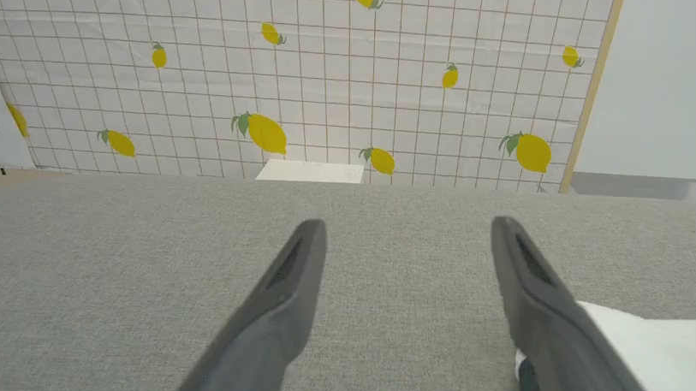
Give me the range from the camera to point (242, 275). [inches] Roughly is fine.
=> 12 in.
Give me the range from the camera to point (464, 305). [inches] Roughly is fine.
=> 11 in.
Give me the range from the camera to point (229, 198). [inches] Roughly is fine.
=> 16 in.
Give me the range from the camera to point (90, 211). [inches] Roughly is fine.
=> 15 in.
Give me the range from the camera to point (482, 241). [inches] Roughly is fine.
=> 13 in.
